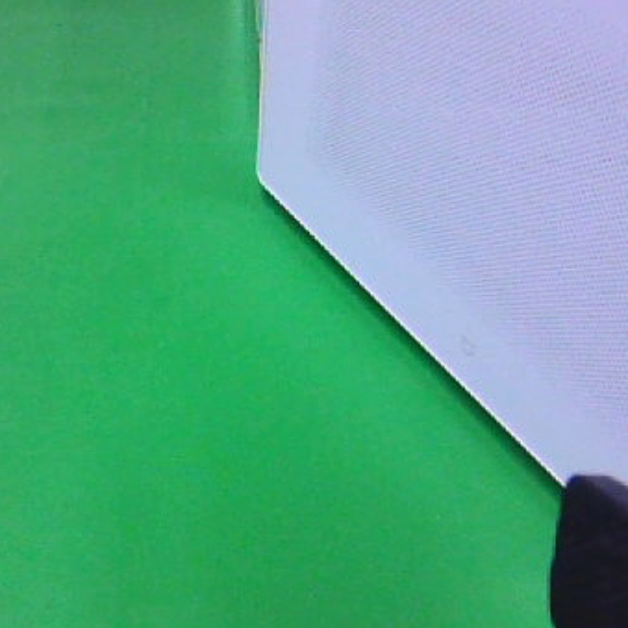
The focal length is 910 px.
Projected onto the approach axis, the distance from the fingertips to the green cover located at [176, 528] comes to 9.6 in.
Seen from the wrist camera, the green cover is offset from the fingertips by 0.2 in to the left.
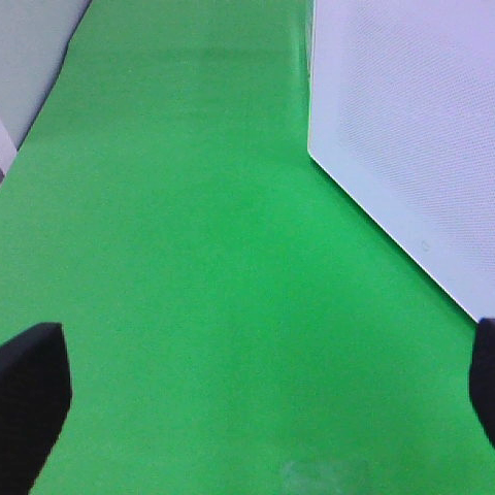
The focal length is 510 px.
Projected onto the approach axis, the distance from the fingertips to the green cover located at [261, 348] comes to 9.6 in.
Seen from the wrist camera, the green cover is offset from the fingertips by 0.2 in to the left.
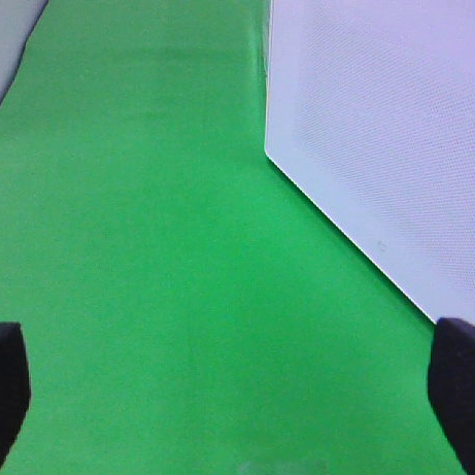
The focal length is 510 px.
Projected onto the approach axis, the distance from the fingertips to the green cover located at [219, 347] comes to 9.6 in.
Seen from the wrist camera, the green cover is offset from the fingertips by 0.2 in to the left.
